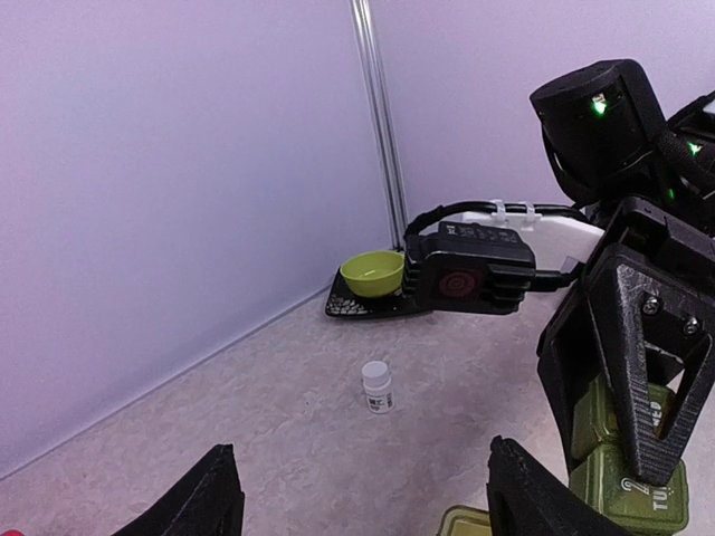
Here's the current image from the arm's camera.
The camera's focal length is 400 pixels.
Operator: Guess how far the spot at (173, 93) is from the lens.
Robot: Close to 51.0 cm.
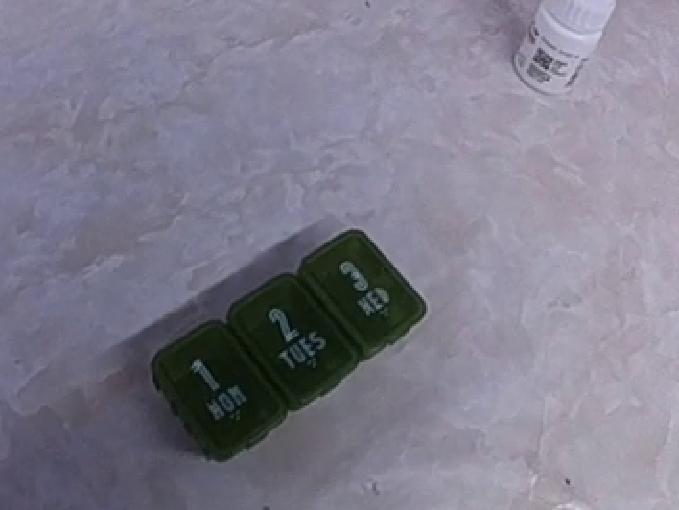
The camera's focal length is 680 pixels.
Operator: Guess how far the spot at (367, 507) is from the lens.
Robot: Close to 21.6 cm.
